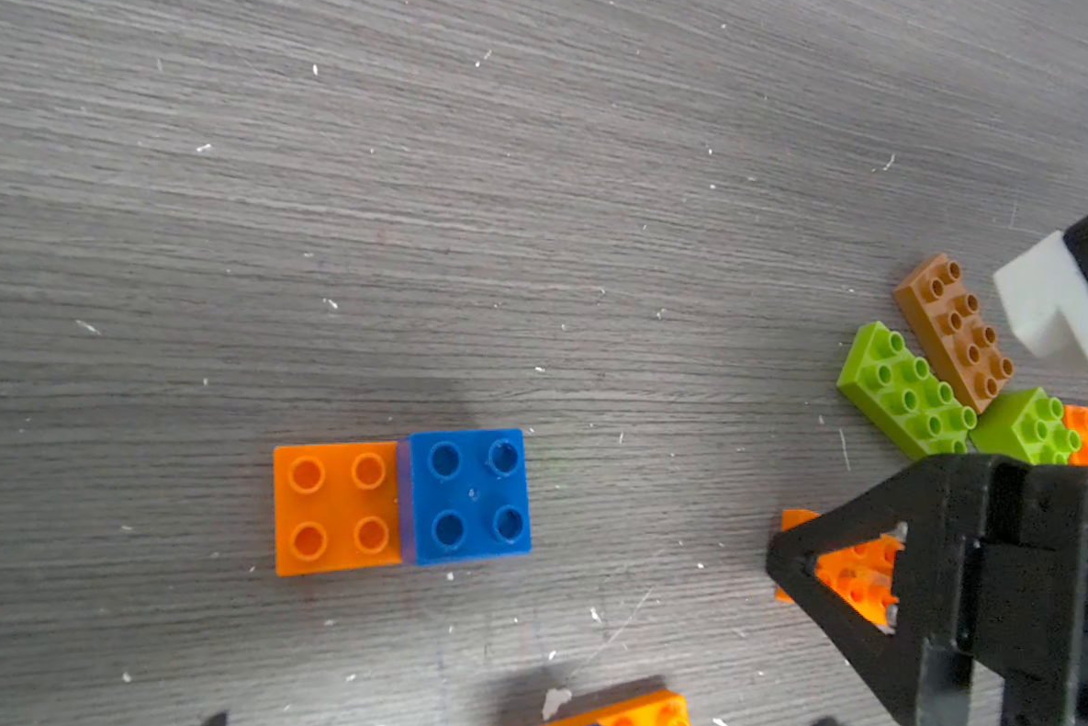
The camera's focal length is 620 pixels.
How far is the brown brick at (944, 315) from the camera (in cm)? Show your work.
Physical span ≈ 6.4 cm
Edges: (917, 268), (993, 401)
Apparent span = √((993 − 917)² + (401 − 268)²) = 153 px
Depth = focal length × physical span / apparent span = 620 × 6.4 / 153 = 25.9 cm
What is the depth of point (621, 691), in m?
0.20
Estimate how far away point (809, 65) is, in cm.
28.3
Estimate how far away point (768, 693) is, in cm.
22.2
